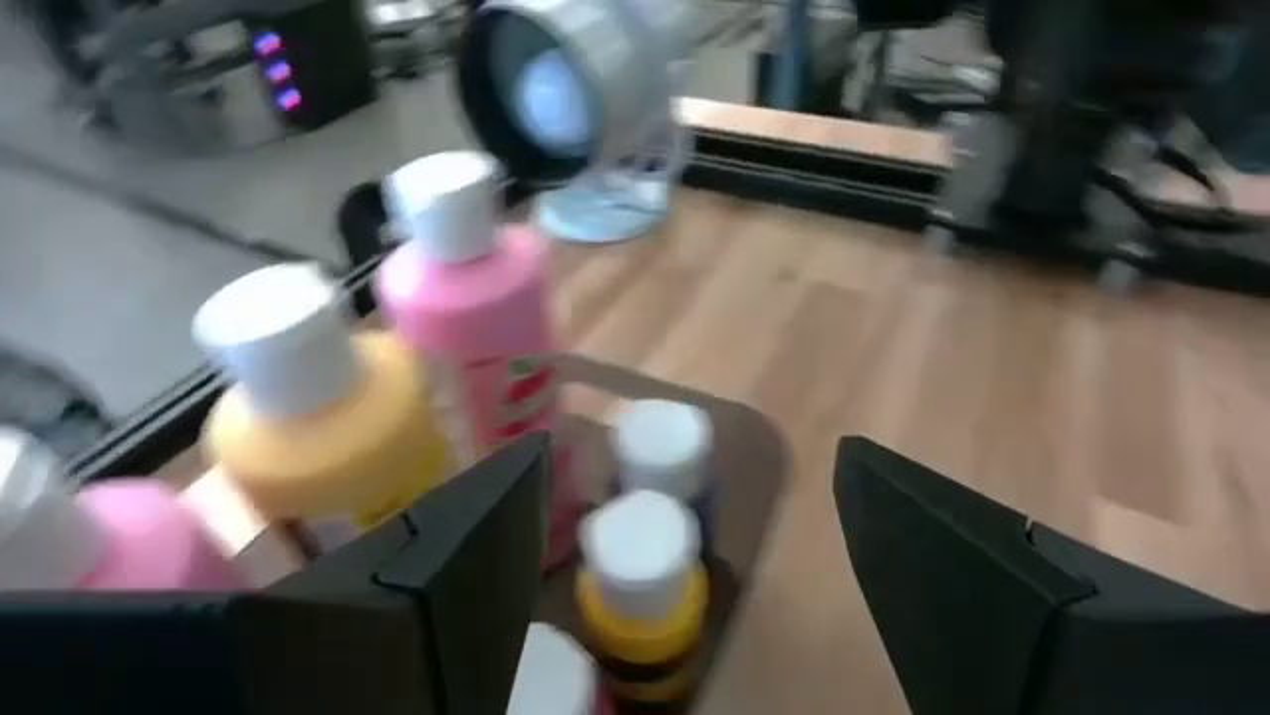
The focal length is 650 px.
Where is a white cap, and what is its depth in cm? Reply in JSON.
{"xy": [270, 320], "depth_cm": 12.8}
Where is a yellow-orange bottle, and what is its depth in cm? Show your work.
Pixel: (324, 439)
Endpoints: (231, 476), (386, 331)
Size in the image = sqrt((386 - 231)^2 + (476 - 331)^2) = 212 px
Actual size ≈ 4.9 cm
Distance from the camera = focal length * actual size / size in the image = 650 * 4.9 / 212 = 15.0 cm
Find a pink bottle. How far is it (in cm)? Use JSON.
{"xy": [461, 286], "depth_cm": 17.9}
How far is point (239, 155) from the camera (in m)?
2.897
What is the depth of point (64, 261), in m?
2.238
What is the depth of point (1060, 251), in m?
0.412
